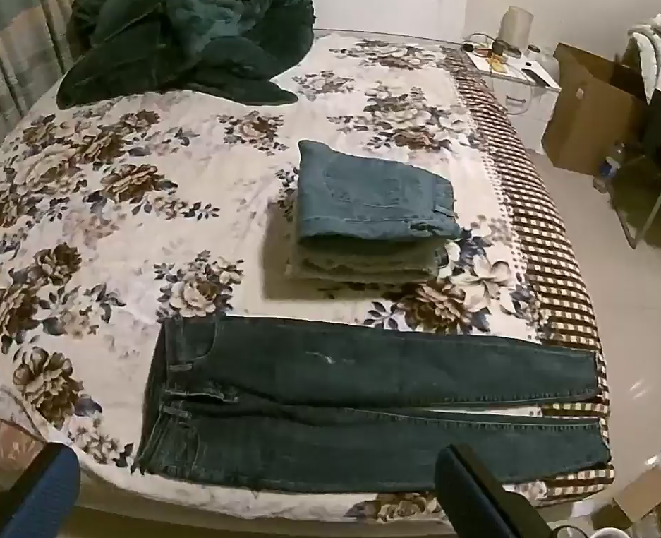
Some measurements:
[request] How far away does point <99, 30> sit from the point where this was shot? Use m.
[reply] 1.37 m
[request] Identify the one closer to the camera: point <425, 129> or point <239, 507>.
[reply] point <239, 507>
[request] Given point <182, 86> and point <437, 66>, return the one closer to the camera.
[reply] point <182, 86>
[request] whether point <178, 82> is farther from the viewer than point <247, 482>
(yes/no)
[reply] yes
[request] Find the real distance, not the image one, between point <178, 82> and point <437, 66>. Use m.
[reply] 1.02 m
[request] From point <247, 482>, how far is point <182, 86>? Use m.
[reply] 1.25 m
